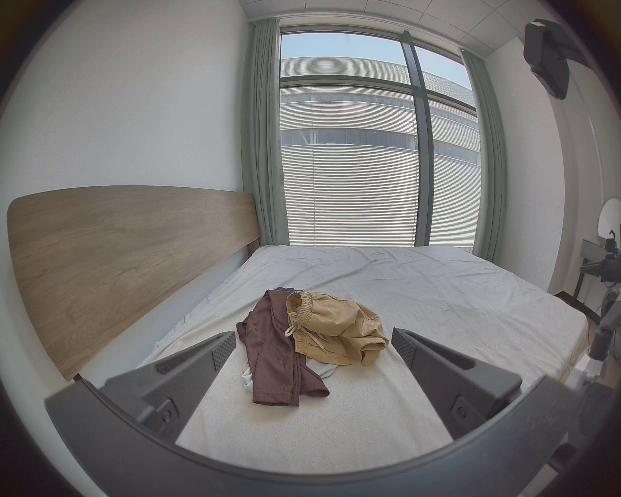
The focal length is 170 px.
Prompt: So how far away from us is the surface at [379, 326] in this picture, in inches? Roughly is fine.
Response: 17in

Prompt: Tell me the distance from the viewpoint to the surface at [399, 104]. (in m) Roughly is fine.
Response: 1.26m

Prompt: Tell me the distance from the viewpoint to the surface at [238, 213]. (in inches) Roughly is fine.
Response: 44in

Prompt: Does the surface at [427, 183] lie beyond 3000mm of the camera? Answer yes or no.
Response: no

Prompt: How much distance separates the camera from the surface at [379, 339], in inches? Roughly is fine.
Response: 15in

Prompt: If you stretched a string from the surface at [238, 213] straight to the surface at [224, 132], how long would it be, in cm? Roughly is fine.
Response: 60cm

